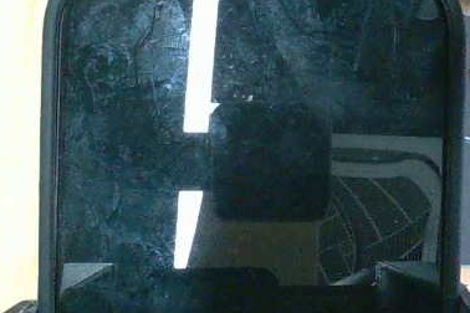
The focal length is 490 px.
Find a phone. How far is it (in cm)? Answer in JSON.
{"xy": [251, 124], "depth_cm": 8.6}
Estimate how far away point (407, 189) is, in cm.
8.5
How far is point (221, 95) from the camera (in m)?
0.09
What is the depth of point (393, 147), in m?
0.09
